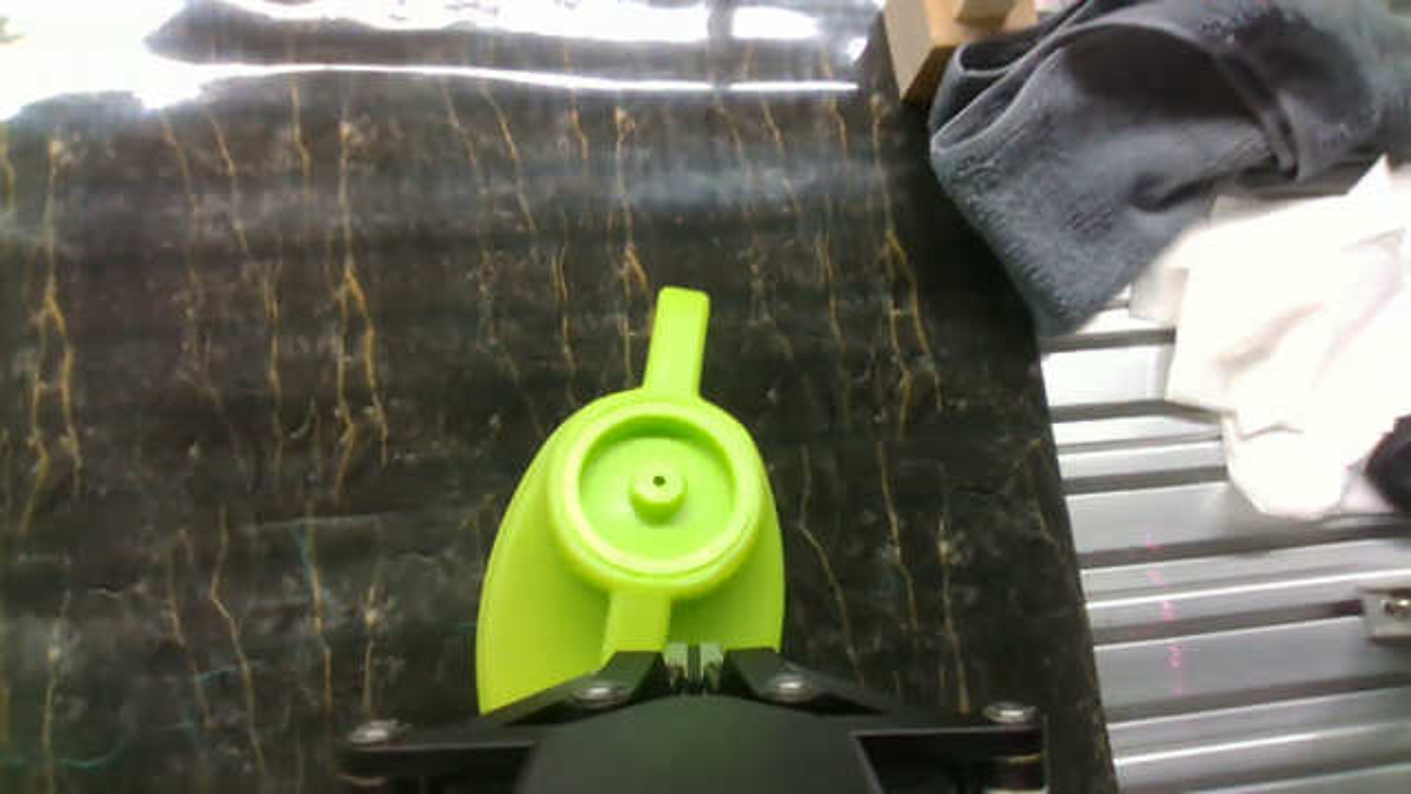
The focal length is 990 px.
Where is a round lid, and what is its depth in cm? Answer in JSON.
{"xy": [658, 499], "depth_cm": 35.0}
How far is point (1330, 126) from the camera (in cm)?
54.2
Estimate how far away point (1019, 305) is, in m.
0.560
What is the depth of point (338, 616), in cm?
49.2
